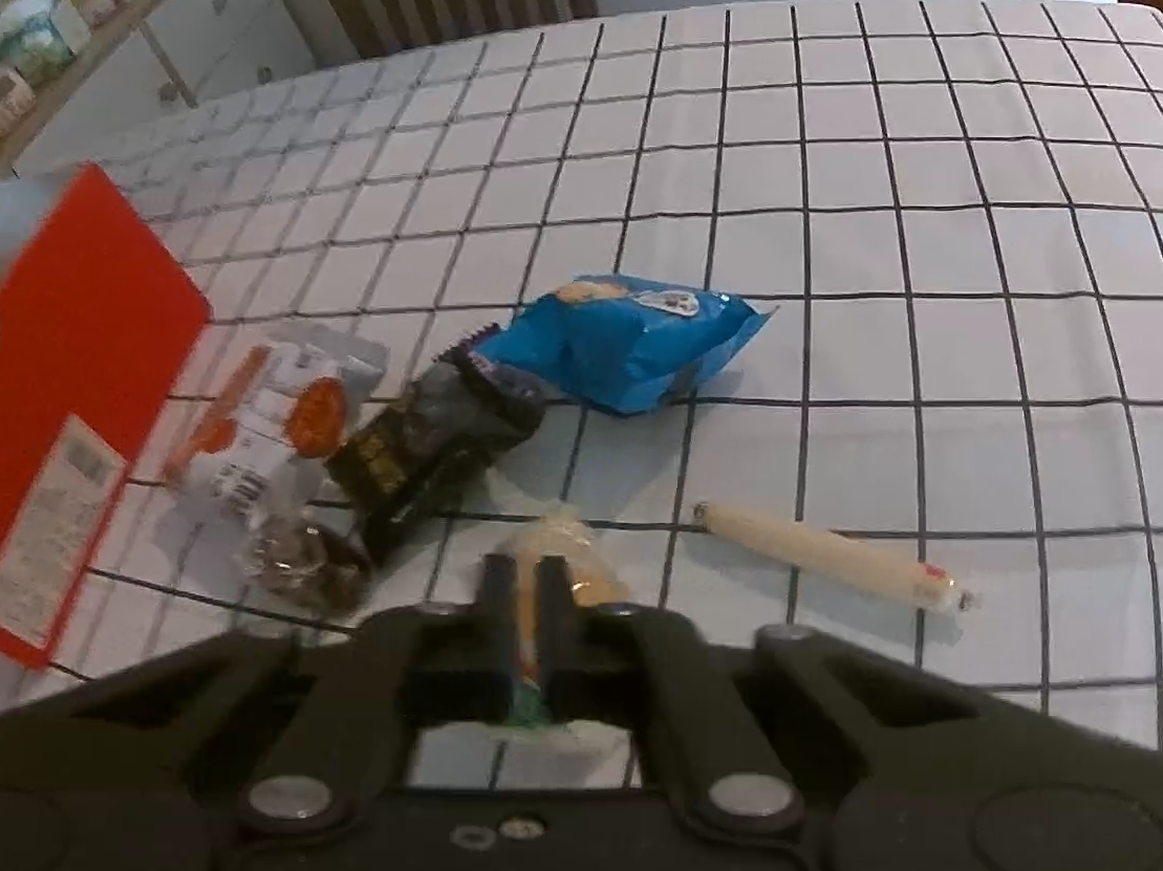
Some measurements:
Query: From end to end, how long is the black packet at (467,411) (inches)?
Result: around 2.8 in
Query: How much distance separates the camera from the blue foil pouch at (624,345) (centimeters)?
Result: around 22.8 cm
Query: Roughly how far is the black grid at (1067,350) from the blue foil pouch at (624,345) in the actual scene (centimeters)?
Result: around 15.5 cm
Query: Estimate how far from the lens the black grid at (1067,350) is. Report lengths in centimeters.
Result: around 21.9 cm
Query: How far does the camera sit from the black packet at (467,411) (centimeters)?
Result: around 25.2 cm
